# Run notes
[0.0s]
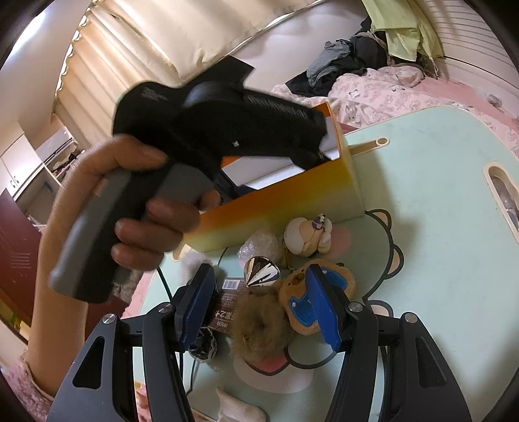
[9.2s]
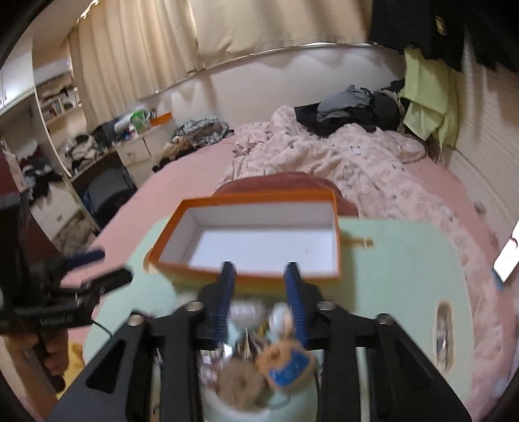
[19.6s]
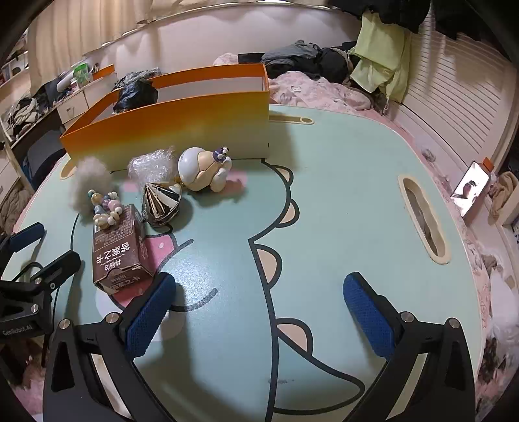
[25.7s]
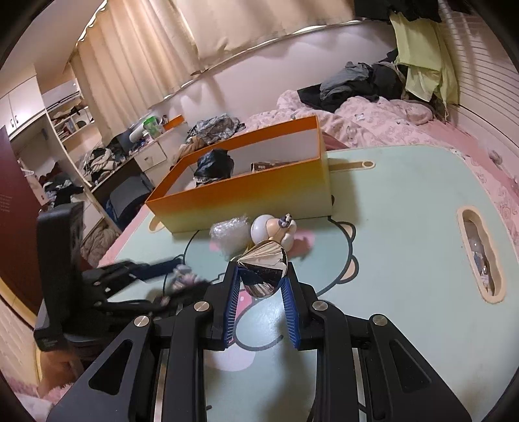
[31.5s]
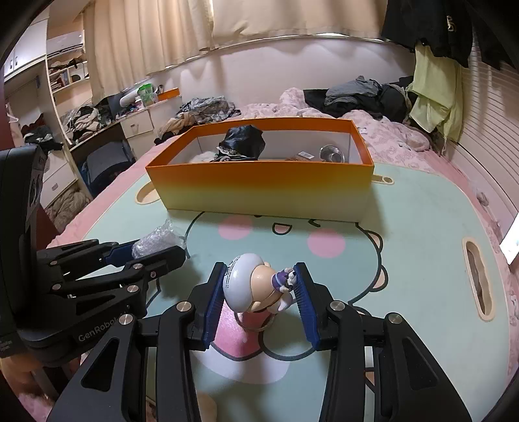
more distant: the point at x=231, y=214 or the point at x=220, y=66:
The point at x=220, y=66.
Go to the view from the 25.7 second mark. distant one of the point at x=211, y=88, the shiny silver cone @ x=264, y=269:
The point at x=211, y=88.
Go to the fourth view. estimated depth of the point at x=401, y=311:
98 millimeters.
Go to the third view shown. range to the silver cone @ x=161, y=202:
123 millimeters.
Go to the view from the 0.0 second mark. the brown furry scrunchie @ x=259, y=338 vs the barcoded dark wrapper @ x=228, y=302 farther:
The barcoded dark wrapper.
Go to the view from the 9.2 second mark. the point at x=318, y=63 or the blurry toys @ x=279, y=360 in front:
The blurry toys @ x=279, y=360.
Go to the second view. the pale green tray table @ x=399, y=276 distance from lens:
198 millimeters.
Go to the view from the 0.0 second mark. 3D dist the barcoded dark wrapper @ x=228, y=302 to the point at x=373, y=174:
186 millimeters.
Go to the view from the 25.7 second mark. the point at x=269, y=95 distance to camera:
1221 millimeters.
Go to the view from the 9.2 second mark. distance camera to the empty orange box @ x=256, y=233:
306 millimeters.
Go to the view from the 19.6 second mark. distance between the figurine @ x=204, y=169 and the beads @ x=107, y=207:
79 millimeters.
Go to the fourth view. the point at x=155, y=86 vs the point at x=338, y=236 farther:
The point at x=155, y=86.
